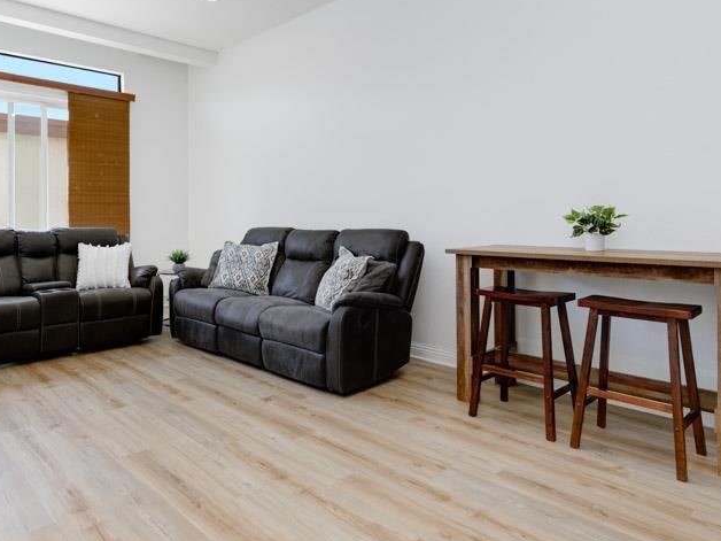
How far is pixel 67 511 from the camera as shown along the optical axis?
1.82 meters

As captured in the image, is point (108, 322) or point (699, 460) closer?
point (699, 460)

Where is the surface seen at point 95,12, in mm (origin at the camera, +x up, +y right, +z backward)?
(2333, -2385, -4313)

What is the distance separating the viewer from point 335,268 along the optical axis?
3750mm

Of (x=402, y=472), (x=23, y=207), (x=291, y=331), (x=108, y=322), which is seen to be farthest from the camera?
(x=23, y=207)

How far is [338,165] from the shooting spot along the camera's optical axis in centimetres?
452

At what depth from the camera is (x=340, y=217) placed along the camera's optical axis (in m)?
4.53

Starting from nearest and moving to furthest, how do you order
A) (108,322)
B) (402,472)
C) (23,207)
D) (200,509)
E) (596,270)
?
(200,509) < (402,472) < (596,270) < (108,322) < (23,207)

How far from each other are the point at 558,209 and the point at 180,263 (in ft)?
11.4

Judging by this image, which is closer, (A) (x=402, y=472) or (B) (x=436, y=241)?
(A) (x=402, y=472)

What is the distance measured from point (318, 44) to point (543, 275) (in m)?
2.78

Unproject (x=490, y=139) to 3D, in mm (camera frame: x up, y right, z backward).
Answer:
(884, 848, -3635)

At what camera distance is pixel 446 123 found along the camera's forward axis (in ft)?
12.6

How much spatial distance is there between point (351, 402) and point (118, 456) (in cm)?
136

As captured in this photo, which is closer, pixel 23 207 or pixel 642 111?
pixel 642 111

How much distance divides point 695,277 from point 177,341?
143 inches

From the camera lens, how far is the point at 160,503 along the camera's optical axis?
1.92 meters

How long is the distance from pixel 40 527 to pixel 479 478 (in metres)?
1.68

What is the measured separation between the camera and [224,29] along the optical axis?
495 cm

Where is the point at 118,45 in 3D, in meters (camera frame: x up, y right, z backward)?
(2.24, -2.40, -4.80)

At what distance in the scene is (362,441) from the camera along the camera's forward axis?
2.59m

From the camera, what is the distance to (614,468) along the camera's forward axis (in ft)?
8.08

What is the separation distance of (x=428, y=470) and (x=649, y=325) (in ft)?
5.20
